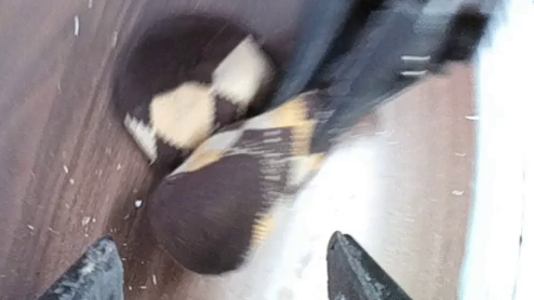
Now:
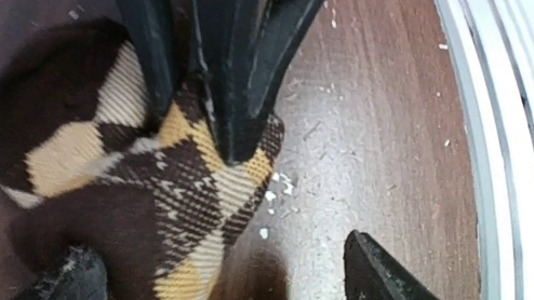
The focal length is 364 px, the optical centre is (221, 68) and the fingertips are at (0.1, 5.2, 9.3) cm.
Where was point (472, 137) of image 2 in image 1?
[474, 192]
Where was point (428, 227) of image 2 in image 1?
[429, 251]
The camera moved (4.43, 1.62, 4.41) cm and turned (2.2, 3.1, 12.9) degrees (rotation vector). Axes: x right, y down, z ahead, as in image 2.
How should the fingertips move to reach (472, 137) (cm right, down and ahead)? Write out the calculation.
Match in image 1: (474, 192)
Lens distortion: too large to triangulate
Estimated depth ~ 15.1 cm
Right of the camera ~ 12.7 cm
Down from the camera ~ 3.5 cm
From the fingertips = (right, down, depth) - fingertips = (12.7, 3.5, 15.1) - (0.1, 5.2, 9.3) = (12.6, -1.7, 5.8) cm
Would the fingertips close on that exact spot? no
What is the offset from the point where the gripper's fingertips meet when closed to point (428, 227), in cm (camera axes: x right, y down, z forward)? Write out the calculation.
Match in image 1: (429, 251)
Lens distortion: too large to triangulate
Estimated depth ~ 12.9 cm
Right of the camera ~ 8.9 cm
Down from the camera ~ 6.8 cm
From the fingertips = (right, down, depth) - fingertips = (8.9, 6.8, 12.9) - (0.1, 5.2, 9.3) = (8.8, 1.6, 3.6) cm
Would the fingertips close on that exact spot? no
